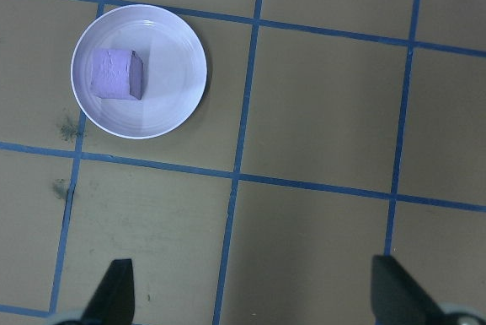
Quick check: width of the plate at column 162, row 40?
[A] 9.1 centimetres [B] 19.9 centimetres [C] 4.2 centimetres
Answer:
[B] 19.9 centimetres
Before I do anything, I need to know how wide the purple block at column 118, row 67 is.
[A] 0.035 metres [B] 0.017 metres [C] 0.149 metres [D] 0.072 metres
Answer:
[D] 0.072 metres
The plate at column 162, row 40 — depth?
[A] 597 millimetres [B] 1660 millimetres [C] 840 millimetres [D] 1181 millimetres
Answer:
[A] 597 millimetres
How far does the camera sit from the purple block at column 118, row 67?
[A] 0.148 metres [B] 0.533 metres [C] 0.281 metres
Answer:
[B] 0.533 metres
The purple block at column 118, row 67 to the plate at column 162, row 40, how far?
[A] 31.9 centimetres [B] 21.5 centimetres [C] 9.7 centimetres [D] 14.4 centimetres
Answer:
[C] 9.7 centimetres
